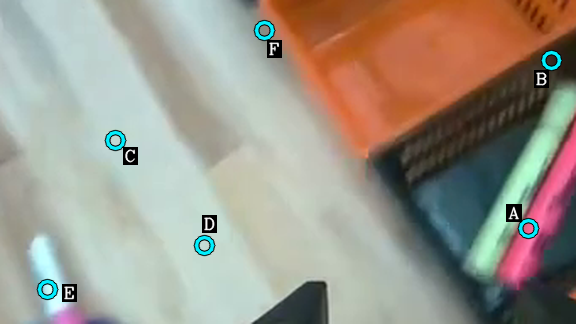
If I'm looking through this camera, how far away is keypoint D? Approx. 33.8 cm.
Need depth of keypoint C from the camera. Approx. 37.5 cm.
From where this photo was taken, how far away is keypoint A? Approx. 27.8 cm.
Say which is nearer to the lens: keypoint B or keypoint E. Keypoint B.
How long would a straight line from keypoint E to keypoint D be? Approx. 9.5 cm.
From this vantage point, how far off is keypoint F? Approx. 37.6 cm.
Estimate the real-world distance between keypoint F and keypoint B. Approx. 18.5 cm.
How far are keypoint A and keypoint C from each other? Approx. 26.1 cm.
